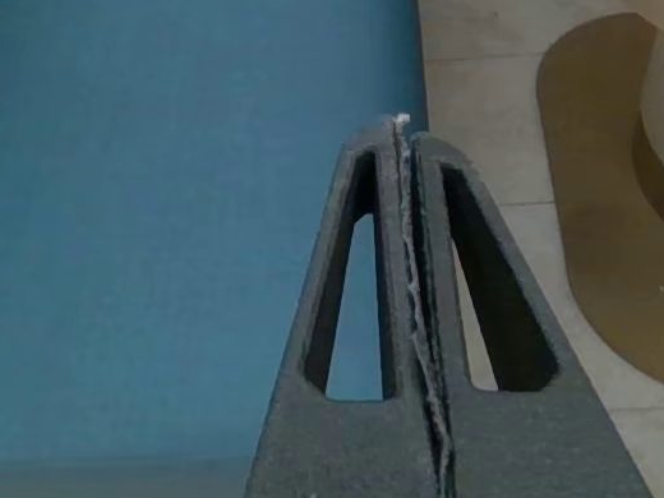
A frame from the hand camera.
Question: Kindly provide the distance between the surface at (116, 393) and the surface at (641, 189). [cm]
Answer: 87.9 cm

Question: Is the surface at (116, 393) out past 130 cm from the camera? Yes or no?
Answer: no

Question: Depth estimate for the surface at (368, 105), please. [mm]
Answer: 750 mm

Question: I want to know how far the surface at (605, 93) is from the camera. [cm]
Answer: 133.6 cm

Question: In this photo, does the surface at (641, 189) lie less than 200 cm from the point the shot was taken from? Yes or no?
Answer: yes

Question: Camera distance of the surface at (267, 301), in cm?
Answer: 63.4 cm

